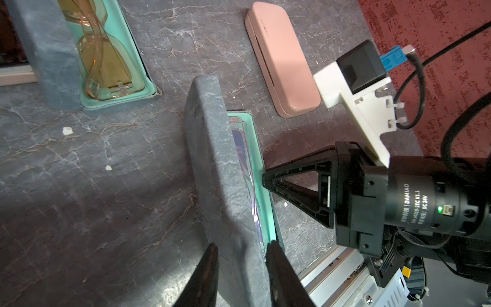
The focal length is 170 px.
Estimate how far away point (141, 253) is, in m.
0.150
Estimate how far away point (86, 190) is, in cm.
14.4
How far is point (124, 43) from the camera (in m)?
0.174
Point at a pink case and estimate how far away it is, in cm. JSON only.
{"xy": [294, 92], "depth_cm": 23.8}
